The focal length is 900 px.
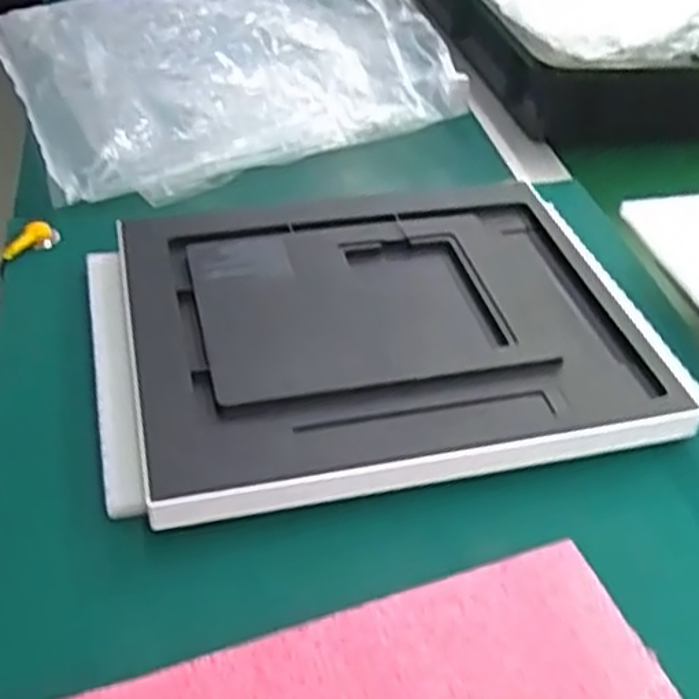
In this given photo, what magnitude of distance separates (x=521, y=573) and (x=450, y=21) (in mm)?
700

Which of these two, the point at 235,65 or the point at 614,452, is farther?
the point at 235,65

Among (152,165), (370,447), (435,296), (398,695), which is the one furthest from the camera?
(152,165)

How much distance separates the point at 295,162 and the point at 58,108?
217 millimetres

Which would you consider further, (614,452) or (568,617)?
(614,452)

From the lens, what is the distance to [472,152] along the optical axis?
77.4cm

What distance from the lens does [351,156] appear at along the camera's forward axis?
74.0cm

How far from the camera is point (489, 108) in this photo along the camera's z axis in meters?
0.789

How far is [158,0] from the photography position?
2.948 feet

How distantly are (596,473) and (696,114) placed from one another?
1.445 feet

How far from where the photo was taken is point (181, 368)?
1.653 ft

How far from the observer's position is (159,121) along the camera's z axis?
73.7 cm

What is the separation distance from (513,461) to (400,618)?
117 millimetres

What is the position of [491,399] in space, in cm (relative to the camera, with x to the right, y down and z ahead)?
(8.0, 2.8, 51.1)

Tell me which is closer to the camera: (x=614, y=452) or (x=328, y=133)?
(x=614, y=452)

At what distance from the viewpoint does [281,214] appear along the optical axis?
60.8cm

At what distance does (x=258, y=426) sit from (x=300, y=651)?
131mm

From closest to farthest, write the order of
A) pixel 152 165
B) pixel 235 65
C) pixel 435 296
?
1. pixel 435 296
2. pixel 152 165
3. pixel 235 65

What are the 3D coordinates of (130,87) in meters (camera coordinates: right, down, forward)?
(-0.190, -0.228, 0.778)

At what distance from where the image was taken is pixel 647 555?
495 mm

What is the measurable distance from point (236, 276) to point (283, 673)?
0.264 m

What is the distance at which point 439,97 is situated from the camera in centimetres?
78.2

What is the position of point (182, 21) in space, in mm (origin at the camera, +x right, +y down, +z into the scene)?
(-161, -317, 863)
